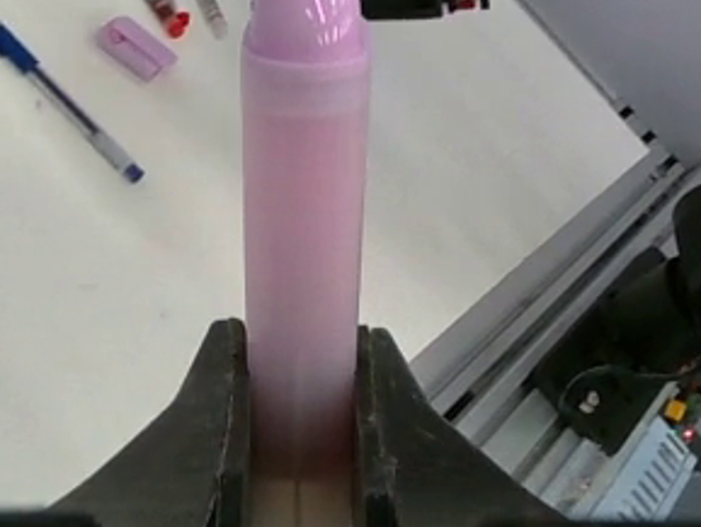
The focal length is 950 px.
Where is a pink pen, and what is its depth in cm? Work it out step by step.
Pixel: (301, 168)
Edge pixels: (243, 189), (365, 189)
Span in pixels = 365 - 243 = 122 px
True span ≈ 1.4 cm
Distance = focal length * true span / span in pixels = 950 * 1.4 / 122 = 10.9 cm
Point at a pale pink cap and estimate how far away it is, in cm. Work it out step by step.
Pixel: (134, 47)
Edge pixels: (105, 24), (163, 72)
Span in pixels = sqrt((163 - 105)^2 + (72 - 24)^2) = 75 px
True span ≈ 4.2 cm
Distance = focal length * true span / span in pixels = 950 * 4.2 / 75 = 53.2 cm
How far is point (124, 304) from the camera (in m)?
0.463
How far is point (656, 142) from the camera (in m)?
0.856
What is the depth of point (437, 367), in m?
0.550
